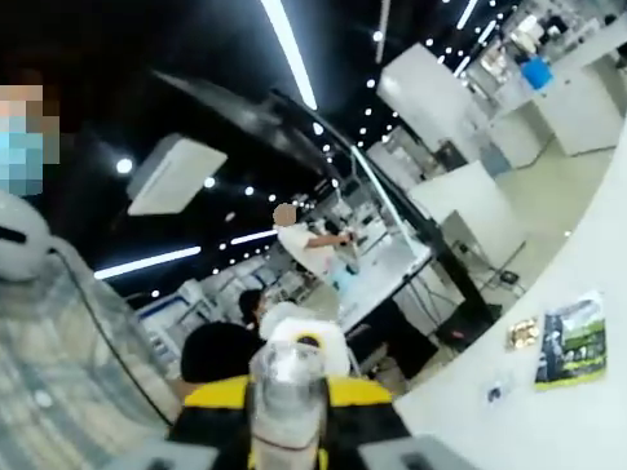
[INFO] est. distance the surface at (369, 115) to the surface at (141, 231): 4.6 metres
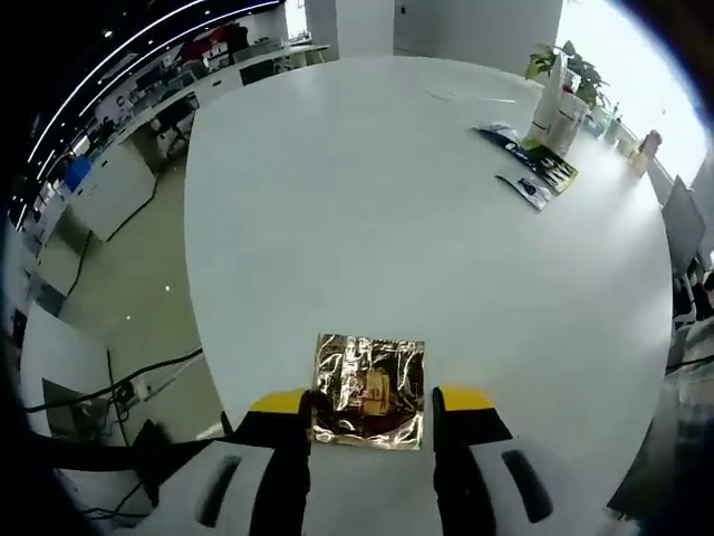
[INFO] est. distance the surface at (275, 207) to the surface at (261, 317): 0.1 metres
